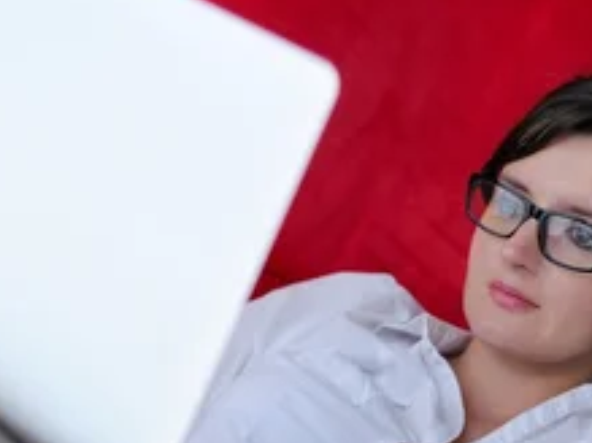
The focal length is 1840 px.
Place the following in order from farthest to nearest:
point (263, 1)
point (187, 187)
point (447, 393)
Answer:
point (263, 1)
point (447, 393)
point (187, 187)

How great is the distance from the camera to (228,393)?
1469 millimetres

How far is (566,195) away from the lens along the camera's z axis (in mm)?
1442

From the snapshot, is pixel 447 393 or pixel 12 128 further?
pixel 447 393

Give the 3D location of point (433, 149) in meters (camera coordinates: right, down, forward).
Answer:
(0.13, -0.07, 1.71)

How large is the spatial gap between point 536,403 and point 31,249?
69 cm

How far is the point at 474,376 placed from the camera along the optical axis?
1479mm

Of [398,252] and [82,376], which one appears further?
[398,252]

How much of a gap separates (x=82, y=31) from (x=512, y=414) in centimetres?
70

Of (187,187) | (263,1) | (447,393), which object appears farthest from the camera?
(263,1)

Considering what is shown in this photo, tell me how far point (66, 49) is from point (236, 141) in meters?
0.10

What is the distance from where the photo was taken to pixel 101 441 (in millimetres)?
851

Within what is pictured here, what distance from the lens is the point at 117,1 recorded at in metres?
0.86

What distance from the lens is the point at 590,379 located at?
4.92 ft

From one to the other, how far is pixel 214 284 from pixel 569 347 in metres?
0.66

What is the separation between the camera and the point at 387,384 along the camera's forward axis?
1465 millimetres

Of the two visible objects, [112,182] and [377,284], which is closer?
[112,182]

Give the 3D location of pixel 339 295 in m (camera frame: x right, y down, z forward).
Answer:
(0.04, 0.06, 1.55)

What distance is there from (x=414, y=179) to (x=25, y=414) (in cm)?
86

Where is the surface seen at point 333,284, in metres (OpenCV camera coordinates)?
(0.03, 0.05, 1.56)

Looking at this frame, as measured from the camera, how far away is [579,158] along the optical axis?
57.4 inches

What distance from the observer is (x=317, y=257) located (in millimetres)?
1687

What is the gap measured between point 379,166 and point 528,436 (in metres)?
0.38
